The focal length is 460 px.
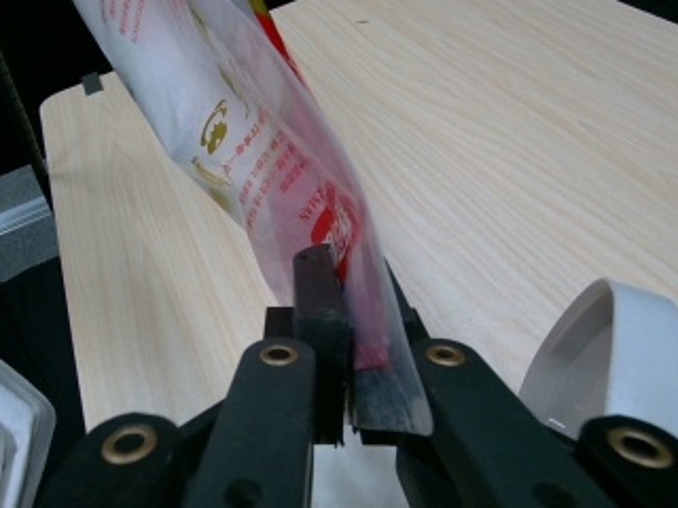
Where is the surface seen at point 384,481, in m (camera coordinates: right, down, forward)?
(0.023, 0.117, 0.239)

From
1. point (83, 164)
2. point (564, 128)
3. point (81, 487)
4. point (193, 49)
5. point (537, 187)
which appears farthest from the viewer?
point (83, 164)

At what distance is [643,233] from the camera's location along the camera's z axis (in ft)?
1.051

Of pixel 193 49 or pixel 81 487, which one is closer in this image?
pixel 81 487

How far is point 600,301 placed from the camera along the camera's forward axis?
8.7 centimetres

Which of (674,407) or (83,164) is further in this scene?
(83,164)

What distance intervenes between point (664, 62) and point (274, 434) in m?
0.508

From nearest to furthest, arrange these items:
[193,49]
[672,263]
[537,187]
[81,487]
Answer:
[81,487] → [193,49] → [672,263] → [537,187]

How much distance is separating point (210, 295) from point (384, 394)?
0.875ft

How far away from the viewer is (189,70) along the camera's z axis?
0.417 feet

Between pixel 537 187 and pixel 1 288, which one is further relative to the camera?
pixel 1 288

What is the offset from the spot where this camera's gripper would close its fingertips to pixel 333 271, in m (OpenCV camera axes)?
(0.001, -0.003, -0.017)

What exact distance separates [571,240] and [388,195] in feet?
0.420

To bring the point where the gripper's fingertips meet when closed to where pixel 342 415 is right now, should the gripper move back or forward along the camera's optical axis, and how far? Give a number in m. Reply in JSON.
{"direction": "back", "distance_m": 0.028}

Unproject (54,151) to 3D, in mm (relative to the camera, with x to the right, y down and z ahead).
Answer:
(-292, -106, 445)

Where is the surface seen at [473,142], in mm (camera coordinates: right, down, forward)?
(109, -91, 388)

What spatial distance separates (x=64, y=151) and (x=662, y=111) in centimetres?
53.8

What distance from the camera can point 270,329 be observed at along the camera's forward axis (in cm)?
9.2

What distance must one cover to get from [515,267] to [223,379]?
20.2 cm

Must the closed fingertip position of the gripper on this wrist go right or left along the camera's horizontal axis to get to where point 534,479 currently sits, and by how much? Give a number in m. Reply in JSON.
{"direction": "right", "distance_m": 0.023}

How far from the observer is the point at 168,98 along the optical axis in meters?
0.140

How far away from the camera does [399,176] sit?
37.3 cm

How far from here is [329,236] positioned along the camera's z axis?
0.115m

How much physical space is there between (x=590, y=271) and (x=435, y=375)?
277 mm

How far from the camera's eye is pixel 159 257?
346 mm

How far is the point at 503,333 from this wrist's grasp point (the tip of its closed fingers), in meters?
0.203

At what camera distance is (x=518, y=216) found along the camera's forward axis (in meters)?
0.338
